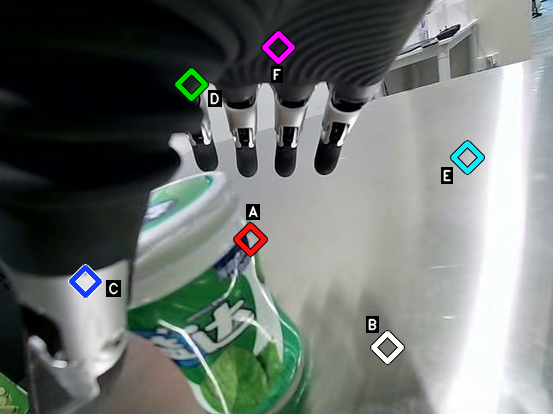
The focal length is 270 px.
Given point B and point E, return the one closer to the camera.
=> point B
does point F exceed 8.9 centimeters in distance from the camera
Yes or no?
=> no
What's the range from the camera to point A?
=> 12 centimeters
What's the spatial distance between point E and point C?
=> 34 centimeters
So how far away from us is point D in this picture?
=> 6 centimeters
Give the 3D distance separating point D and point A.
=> 7 centimeters
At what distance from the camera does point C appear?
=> 6 centimeters
